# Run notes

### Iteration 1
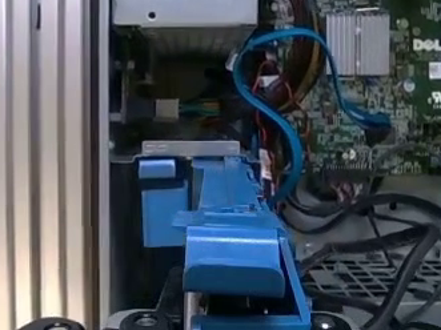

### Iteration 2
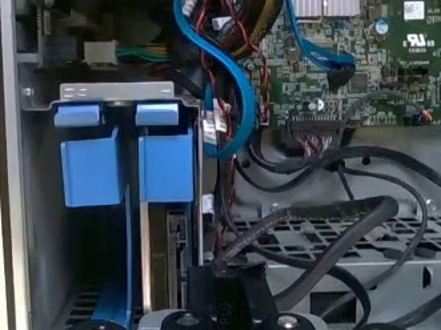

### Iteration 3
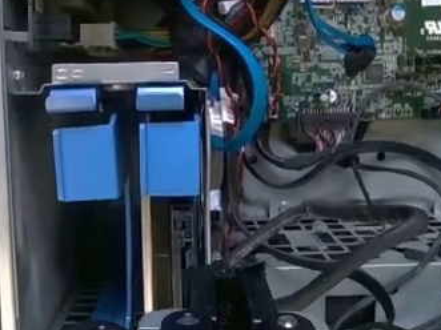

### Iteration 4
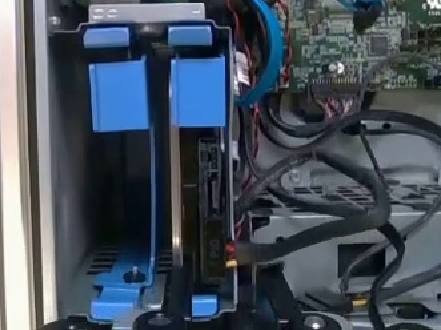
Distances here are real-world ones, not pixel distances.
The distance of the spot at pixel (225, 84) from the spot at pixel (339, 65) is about 0.158 m.
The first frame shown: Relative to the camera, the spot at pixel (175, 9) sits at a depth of 0.219 m.
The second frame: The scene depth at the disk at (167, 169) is 0.204 m.
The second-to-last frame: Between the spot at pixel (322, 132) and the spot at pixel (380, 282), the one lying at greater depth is the spot at pixel (322, 132).
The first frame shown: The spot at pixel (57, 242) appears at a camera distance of 0.383 m.
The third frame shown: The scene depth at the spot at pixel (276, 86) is 0.315 m.
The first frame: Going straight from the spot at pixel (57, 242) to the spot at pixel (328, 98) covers 0.221 m.
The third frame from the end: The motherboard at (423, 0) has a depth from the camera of 0.338 m.
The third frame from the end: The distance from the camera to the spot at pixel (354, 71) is 0.339 m.
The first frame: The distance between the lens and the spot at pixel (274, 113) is 0.270 m.
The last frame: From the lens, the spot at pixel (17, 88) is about 0.336 m away.
